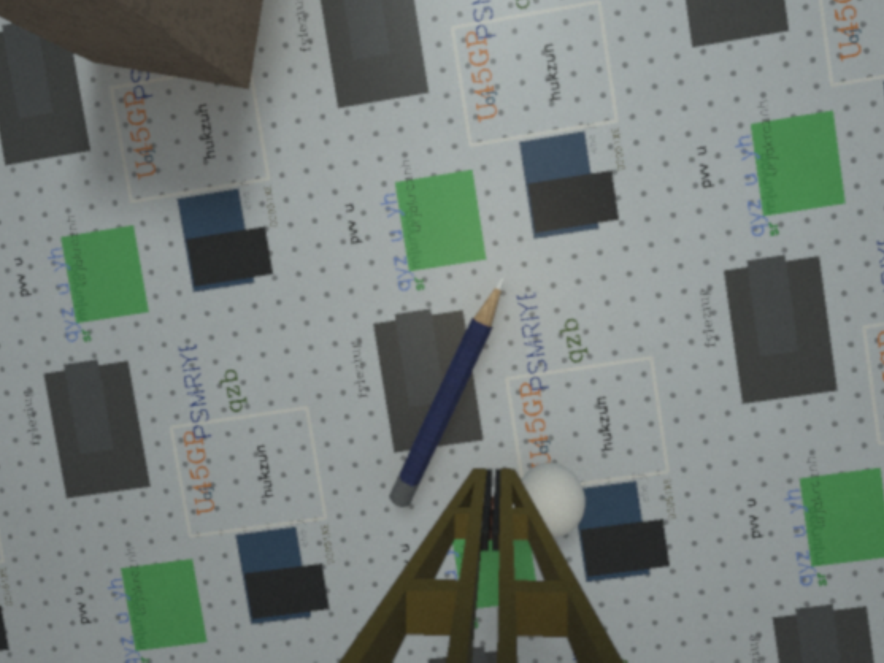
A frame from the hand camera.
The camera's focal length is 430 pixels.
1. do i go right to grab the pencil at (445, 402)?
no
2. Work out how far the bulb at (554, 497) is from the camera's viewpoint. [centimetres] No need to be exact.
The distance from the camera to the bulb at (554, 497) is 17 centimeters.
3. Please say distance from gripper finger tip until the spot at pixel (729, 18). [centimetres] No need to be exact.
The Euclidean distance from the gripper fingertips to the spot at pixel (729, 18) is 21 centimeters.
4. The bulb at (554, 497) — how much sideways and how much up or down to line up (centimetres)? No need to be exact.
Aligning the claw with the bulb at (554, 497) in the gripper's frame takes 2 centimeters right and 2 centimeters down.
